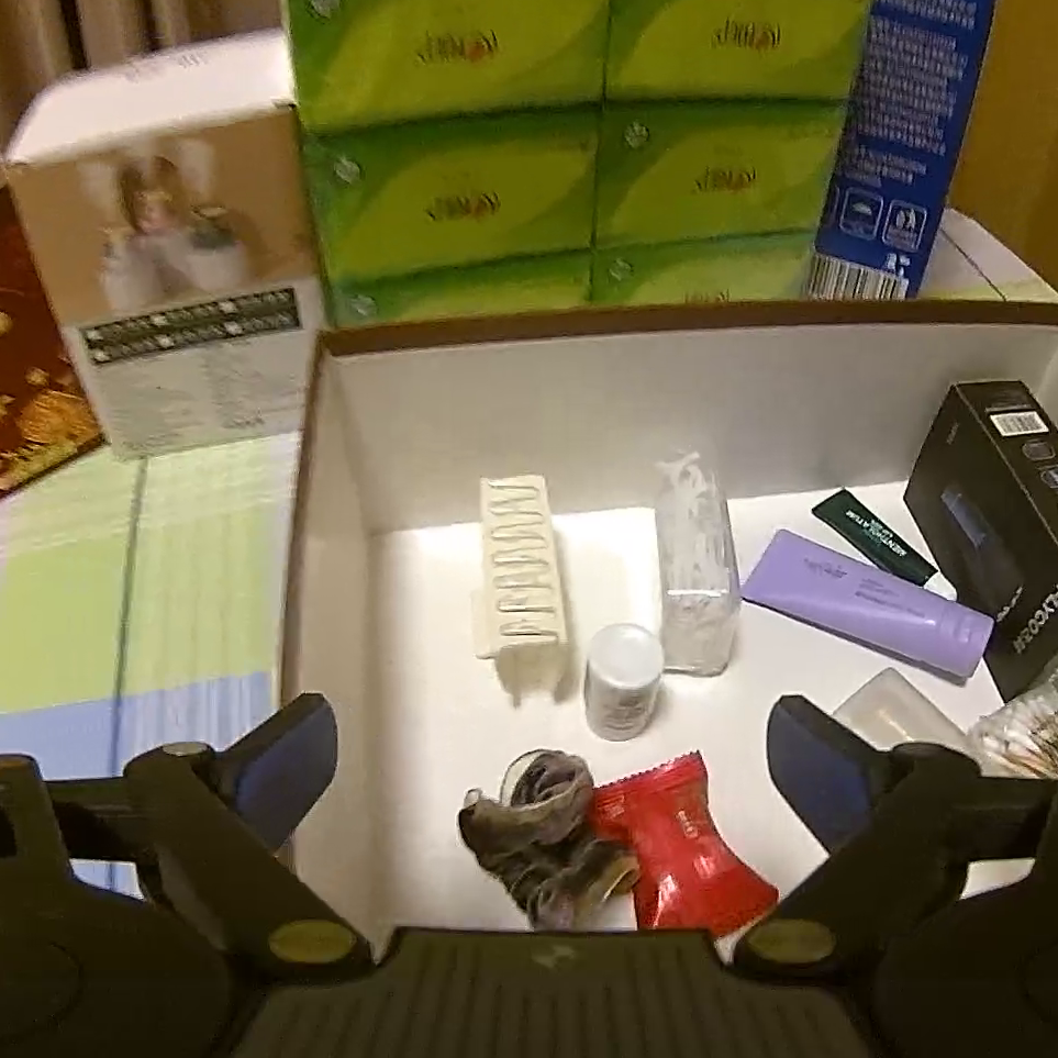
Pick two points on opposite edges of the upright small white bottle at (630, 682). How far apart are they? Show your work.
Real span ~ 2.8 cm
Edge pixels: (583, 682), (663, 682)
Span in pixels = 663 - 583 = 80 px
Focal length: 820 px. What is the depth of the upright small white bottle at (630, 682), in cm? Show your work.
Depth = focal length * real span / span in pixels = 820 * 2.8 / 80 = 28.7 cm
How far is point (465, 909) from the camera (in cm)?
26.6
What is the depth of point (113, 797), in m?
0.09
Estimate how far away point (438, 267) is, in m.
0.38
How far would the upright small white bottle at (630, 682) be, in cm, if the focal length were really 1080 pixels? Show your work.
Depth = focal length * real span / span in pixels = 1080 * 2.8 / 80 = 37.8 cm
